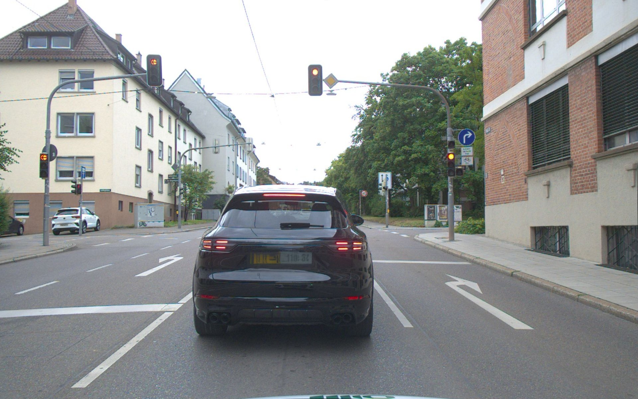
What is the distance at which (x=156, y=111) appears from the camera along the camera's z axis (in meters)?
47.4

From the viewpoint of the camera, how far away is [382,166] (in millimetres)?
43776

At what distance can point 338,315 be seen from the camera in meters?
5.82

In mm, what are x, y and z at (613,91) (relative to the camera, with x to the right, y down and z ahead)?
(6456, -2229, 11974)

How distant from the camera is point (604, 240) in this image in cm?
1202

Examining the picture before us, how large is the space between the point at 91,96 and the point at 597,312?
36.5 meters

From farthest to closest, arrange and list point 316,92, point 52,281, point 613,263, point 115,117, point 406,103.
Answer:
point 406,103
point 115,117
point 316,92
point 613,263
point 52,281

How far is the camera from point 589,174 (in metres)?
12.6

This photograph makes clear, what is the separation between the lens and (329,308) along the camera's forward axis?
5.24m

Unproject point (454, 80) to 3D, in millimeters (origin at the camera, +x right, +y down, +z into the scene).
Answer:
(10202, -8589, 42017)

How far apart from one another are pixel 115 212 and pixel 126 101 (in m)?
8.16

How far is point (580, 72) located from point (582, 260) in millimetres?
4324

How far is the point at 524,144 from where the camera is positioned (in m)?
16.5

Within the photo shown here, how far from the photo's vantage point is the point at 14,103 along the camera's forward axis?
36920 mm

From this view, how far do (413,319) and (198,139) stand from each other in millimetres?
61231

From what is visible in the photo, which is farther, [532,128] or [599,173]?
[532,128]

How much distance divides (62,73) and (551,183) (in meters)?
34.1

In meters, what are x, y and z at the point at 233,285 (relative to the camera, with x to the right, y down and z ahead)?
(-0.90, 0.84, 5.31)

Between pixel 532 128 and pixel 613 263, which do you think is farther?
pixel 532 128

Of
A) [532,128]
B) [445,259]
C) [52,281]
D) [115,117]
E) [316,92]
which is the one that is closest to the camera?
[52,281]

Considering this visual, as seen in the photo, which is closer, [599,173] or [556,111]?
[599,173]

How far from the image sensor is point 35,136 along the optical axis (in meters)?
36.8

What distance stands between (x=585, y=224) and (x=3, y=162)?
19.8m
